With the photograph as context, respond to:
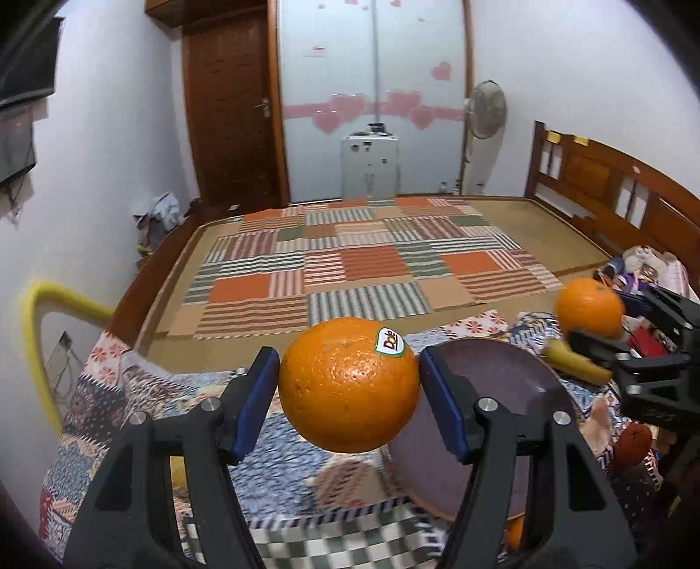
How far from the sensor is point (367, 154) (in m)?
1.54

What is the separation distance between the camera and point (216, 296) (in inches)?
27.25

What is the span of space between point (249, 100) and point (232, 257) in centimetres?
195.8

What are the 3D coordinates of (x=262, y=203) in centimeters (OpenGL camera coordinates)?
(-85.0, 75.8, -242.0)

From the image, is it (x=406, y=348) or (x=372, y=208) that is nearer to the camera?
(x=406, y=348)

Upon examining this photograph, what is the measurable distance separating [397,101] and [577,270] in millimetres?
1684

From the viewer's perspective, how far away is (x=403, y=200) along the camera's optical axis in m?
1.25

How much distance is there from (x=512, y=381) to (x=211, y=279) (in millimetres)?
809

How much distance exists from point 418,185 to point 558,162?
119.2 cm

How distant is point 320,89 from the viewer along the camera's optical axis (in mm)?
1558

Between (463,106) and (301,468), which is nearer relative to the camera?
(301,468)

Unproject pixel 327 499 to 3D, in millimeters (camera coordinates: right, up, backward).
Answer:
(-19, -178, -166)

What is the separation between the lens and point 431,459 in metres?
0.18

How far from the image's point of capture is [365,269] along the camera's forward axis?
0.77 metres

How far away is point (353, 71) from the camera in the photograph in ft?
4.92

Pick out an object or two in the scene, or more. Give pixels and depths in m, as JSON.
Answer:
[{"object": "patterned tablecloth", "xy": [131, 394], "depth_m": 0.322}, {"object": "yellow banana", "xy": [573, 361], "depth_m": 0.221}, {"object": "dark purple plate", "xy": [503, 376], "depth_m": 0.237}]

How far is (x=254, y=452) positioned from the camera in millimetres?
200
